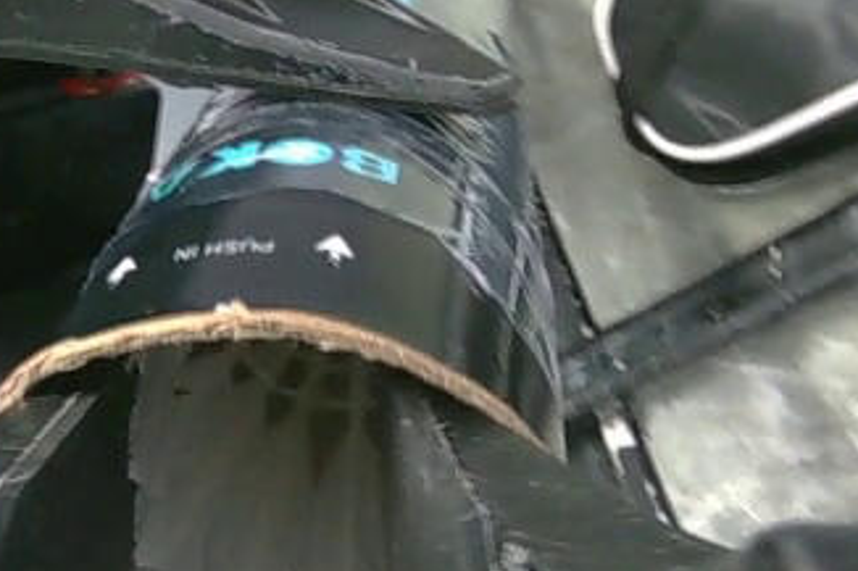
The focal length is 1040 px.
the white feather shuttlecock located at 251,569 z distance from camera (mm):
147
